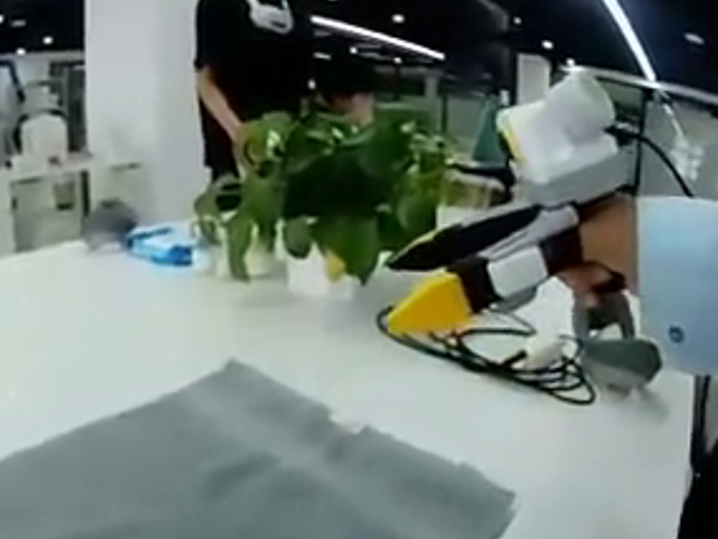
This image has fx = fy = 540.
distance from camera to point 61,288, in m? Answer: 0.774
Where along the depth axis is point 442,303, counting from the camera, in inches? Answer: 11.7
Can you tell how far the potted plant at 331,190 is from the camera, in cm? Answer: 71.9
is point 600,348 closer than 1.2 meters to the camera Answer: Yes.
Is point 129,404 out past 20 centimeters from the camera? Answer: Yes.
